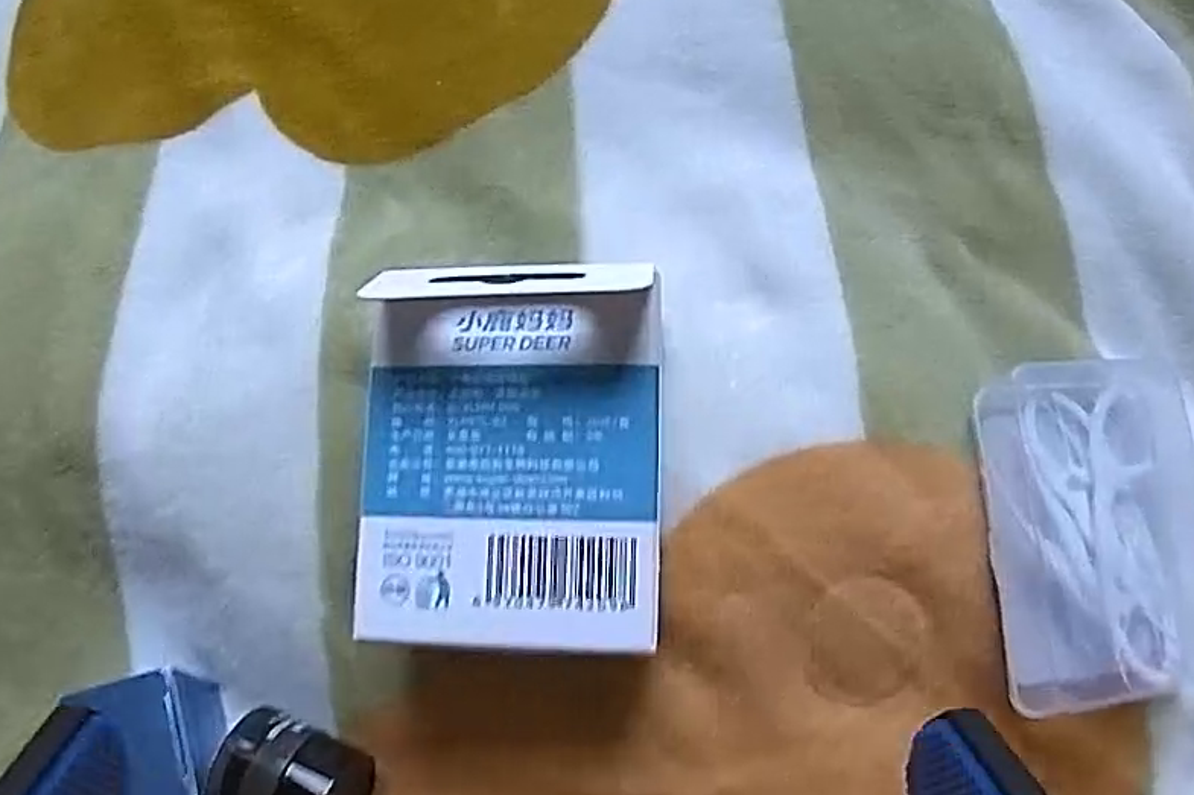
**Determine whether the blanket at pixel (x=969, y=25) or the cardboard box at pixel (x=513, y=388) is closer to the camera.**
The cardboard box is in front.

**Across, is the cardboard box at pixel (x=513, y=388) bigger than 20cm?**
Nope.

